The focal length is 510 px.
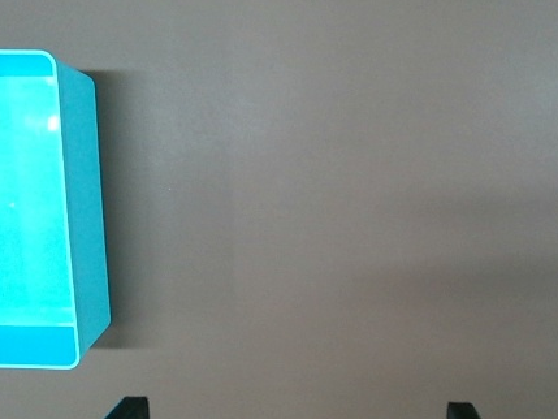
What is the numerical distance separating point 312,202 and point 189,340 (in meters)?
0.231

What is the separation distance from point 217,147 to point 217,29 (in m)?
0.131

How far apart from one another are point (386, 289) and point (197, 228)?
0.240 m

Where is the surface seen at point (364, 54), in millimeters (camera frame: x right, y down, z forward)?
(98, -175, 572)

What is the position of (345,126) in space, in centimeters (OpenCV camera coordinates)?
(7.7, -9.5, 58.3)

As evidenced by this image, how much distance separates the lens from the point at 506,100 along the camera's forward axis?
22.07 inches

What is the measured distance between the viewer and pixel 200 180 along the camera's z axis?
608 mm

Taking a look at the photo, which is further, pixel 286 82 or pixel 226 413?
pixel 226 413

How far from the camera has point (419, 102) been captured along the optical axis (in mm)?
571

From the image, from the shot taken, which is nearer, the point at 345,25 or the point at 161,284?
the point at 345,25

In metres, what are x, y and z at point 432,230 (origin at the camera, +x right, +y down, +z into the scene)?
(0.183, 0.025, 0.586)

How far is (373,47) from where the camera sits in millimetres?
570

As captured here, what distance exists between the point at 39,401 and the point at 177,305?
225 mm

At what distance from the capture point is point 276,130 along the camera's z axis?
592 millimetres

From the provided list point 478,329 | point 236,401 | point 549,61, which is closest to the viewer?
point 549,61

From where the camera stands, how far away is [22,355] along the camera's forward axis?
569mm

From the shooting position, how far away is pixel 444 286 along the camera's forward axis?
592mm

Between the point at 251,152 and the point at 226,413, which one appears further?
the point at 226,413

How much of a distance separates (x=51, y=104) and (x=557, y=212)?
60.7cm

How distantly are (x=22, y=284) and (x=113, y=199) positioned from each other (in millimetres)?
159

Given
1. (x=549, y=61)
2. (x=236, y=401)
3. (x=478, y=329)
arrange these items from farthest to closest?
(x=236, y=401)
(x=478, y=329)
(x=549, y=61)

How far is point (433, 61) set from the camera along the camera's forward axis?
565 mm

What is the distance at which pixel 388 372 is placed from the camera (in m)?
0.611
